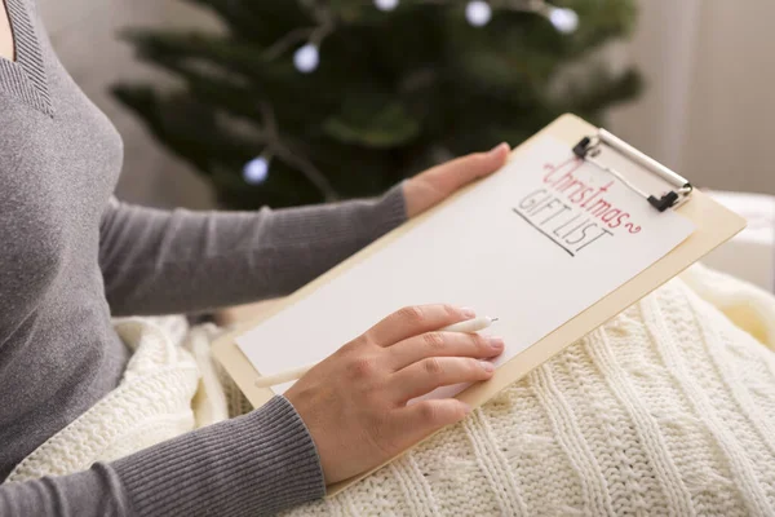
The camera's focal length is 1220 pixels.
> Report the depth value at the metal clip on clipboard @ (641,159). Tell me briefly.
Depth: 78.9 cm.
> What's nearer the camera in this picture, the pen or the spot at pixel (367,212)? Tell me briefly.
The pen, I think.
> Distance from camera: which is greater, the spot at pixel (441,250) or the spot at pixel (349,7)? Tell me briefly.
The spot at pixel (349,7), I'd say.
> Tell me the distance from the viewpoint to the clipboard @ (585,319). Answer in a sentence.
I'd say 72.0 cm.
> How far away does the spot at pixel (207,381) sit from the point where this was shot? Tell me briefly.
Maybe 81.1 cm.
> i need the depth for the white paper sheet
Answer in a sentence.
Its depth is about 78.1 cm.
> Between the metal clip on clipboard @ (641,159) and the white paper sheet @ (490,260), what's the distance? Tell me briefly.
Roughly 11.8 cm.
